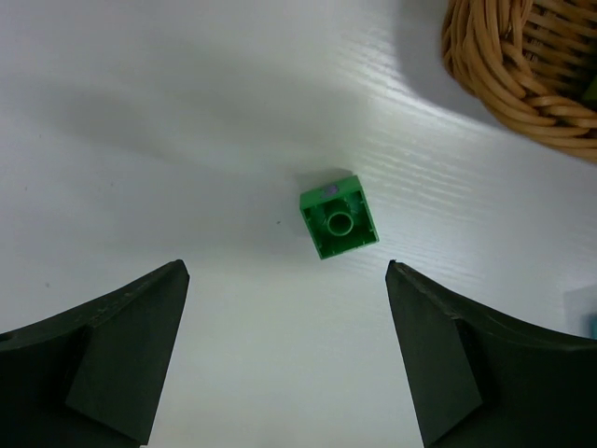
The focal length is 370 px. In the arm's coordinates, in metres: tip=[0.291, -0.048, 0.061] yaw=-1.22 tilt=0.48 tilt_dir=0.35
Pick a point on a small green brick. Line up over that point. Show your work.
Small green brick: pixel (334, 209)
Where the gripper would land: (289, 219)
Gap right in the image ≈ 0.022 m
Gap up in the image ≈ 0.012 m
Image right, in the arm's axes = (cos(yaw), sin(yaw)) = (cos(-1.22), sin(-1.22)) = (0.344, -0.939)
Image up, in the arm's axes = (-sin(yaw), cos(yaw)) = (0.939, 0.344)
Move = gap right × image right + gap up × image up = 0.022 × (0.344, -0.939) + 0.012 × (0.939, 0.344) = (0.019, -0.017) m
Target = tip + move = (0.291, -0.048) + (0.019, -0.017) = (0.310, -0.065) m
Length of the move = √(0.019² + (-0.017)²) = 0.025 m
Lined up to begin with (within 0.02 m)? 0.025 ≥ 0.02, so no
